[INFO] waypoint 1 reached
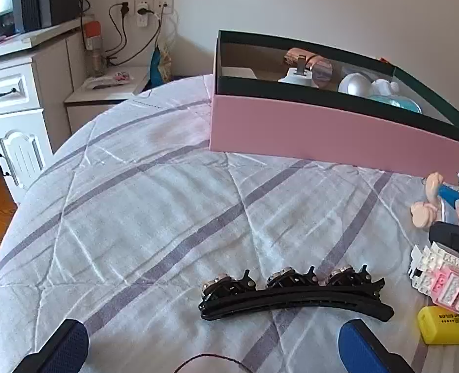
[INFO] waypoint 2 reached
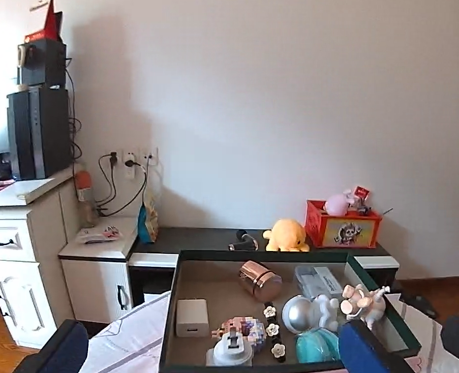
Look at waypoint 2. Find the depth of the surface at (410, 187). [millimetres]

about 1525 millimetres

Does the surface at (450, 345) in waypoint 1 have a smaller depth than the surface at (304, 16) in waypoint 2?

yes

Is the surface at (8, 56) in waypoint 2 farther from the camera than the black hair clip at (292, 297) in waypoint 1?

yes

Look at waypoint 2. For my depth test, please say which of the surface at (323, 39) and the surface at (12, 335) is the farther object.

the surface at (323, 39)

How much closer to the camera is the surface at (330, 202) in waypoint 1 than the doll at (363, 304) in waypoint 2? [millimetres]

114 millimetres

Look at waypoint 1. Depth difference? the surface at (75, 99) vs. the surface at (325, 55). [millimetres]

about 627 millimetres

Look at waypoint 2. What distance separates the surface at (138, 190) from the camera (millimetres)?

about 1398 millimetres

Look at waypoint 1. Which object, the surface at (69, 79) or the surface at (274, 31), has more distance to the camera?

the surface at (274, 31)

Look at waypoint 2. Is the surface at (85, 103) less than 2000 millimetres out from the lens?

yes

